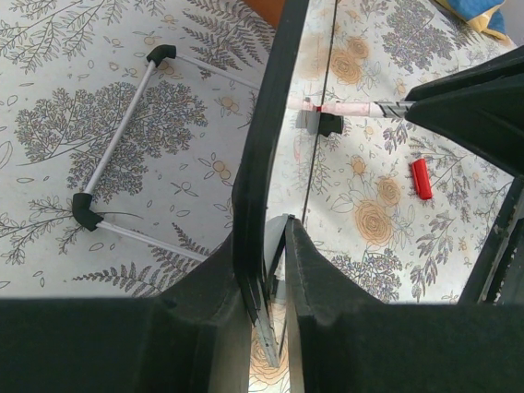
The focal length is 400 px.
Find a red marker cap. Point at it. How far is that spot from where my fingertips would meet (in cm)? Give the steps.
Where the fingertips would meet: at (269, 226), depth ≈ 14.9 cm
Red marker cap: at (419, 166), depth ≈ 39.3 cm
Forward = object depth - fingertip depth = 39.3 - 14.9 = 24.4 cm
Right of the fingertips ≈ 14.5 cm
Down from the fingertips ≈ -2.8 cm
Straight-line distance = √(forward² + right² + down²) = √(24.4² + 14.5² + (-2.8)²) = 28.5 cm
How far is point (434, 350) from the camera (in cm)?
3.1
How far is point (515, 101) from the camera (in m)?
0.208
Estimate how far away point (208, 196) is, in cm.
28.8
